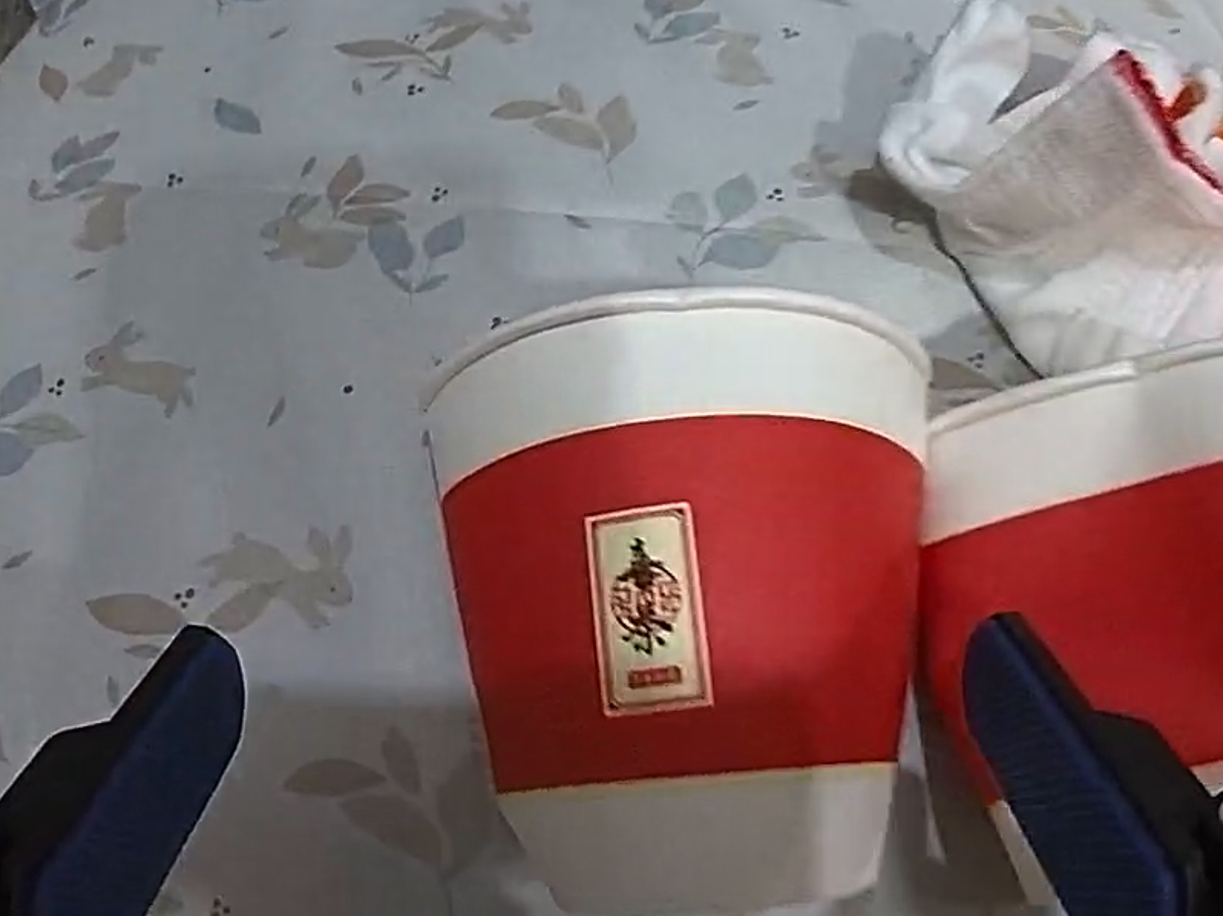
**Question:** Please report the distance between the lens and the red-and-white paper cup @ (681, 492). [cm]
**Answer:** 13 cm

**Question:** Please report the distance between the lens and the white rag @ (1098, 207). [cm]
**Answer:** 17 cm

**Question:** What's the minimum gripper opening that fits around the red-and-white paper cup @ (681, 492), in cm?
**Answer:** 7 cm

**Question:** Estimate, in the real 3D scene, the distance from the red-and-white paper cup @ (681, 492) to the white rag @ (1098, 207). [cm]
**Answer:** 11 cm

